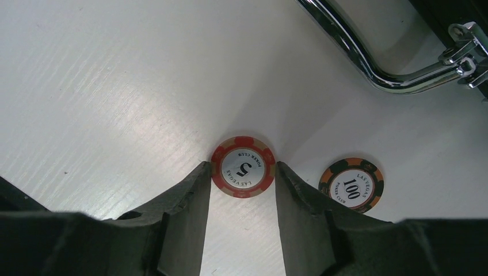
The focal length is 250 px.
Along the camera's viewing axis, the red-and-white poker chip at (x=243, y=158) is 148 millimeters out.
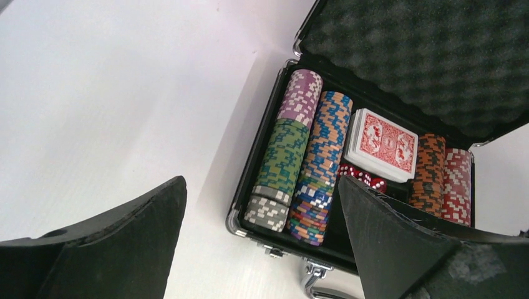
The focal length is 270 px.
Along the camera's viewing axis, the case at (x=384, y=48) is 300 millimeters out.
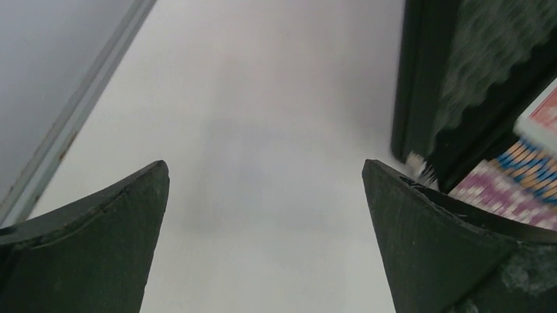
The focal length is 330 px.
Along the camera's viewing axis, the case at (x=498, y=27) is 220 millimeters out.
